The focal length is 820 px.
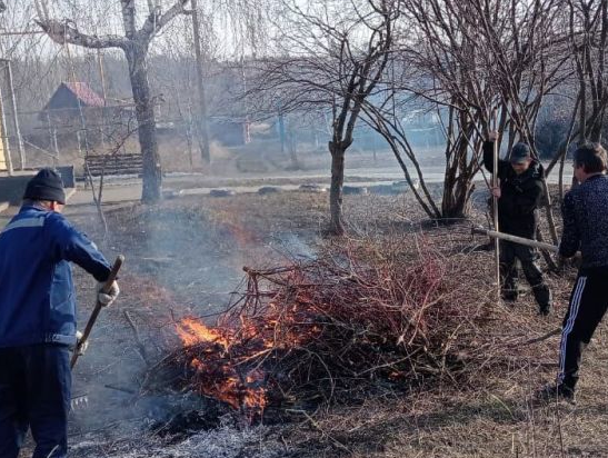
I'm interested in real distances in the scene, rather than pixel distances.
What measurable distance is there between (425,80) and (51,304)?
8539 millimetres

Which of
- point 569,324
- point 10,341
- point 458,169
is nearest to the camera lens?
point 10,341

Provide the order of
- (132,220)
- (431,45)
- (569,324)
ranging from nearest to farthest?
(569,324) < (431,45) < (132,220)

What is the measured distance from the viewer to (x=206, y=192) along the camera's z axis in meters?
21.6

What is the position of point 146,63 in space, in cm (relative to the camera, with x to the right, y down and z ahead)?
(-330, -344, 1772)

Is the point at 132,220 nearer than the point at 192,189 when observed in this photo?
Yes

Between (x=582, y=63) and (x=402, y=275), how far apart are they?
406 cm

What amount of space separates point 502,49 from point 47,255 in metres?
5.07

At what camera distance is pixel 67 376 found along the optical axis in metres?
4.41

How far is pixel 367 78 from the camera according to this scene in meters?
11.3

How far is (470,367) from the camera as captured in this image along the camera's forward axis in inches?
223

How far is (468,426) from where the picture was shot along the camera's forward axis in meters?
4.92

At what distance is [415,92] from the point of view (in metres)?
8.77

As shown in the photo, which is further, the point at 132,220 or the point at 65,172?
the point at 65,172

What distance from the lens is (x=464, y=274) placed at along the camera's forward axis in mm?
7202

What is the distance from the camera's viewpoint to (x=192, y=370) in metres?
5.72

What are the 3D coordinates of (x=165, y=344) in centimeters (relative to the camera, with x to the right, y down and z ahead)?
(-109, 91, 646)

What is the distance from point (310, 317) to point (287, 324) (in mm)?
173

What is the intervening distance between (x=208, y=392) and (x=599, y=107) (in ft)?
17.3

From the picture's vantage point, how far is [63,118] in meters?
39.0

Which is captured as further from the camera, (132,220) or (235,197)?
(235,197)

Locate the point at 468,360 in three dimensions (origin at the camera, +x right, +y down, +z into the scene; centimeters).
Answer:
(116, 93, 571)

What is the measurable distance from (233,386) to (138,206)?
506 inches
